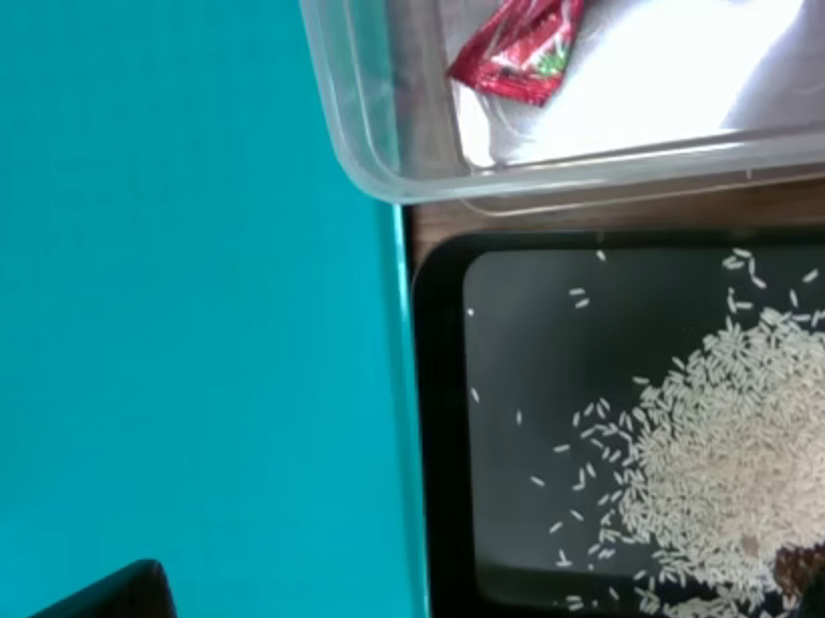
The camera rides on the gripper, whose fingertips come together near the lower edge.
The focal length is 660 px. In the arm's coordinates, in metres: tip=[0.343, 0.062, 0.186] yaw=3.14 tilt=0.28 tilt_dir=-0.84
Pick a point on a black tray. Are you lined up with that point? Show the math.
Black tray: at (552, 355)
Spot straight below the gripper: (568, 344)
Offset right in the image: about -0.007 m
Offset up in the image: about -0.005 m
Image right, in the arm's axes = (cos(yaw), sin(yaw)) = (cos(3.14), sin(3.14)) = (-1.000, 0.002)
Image up, in the arm's axes = (-sin(yaw), cos(yaw)) = (-0.002, -1.000)
Move = offset right * image right + offset up * image up = -0.007 * (-1.000, 0.002) + (-0.005) * (-0.002, -1.000) = (0.007, 0.005) m
Target = tip + move = (0.343, 0.062) + (0.007, 0.005) = (0.350, 0.067) m
Length of the move = sqrt(0.007^2 + 0.005^2) = 0.009 m
Lined up (within 0.02 m)? 0.009 < 0.02, so yes
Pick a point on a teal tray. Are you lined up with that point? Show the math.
Teal tray: at (127, 270)
Spot straight below the gripper: (568, 344)
Offset right in the image: about -0.212 m
Offset up in the image: about 0.028 m
Image right, in the arm's axes = (cos(yaw), sin(yaw)) = (cos(3.14), sin(3.14)) = (-1.000, 0.002)
Image up, in the arm's axes = (-sin(yaw), cos(yaw)) = (-0.002, -1.000)
Move = offset right * image right + offset up * image up = -0.212 * (-1.000, 0.002) + 0.028 * (-0.002, -1.000) = (0.212, -0.028) m
Target = tip + move = (0.343, 0.062) + (0.212, -0.028) = (0.555, 0.034) m
Length of the move = sqrt(0.212^2 + (-0.028)^2) = 0.214 m
Lined up (within 0.02 m)? 0.214 >= 0.02, so no
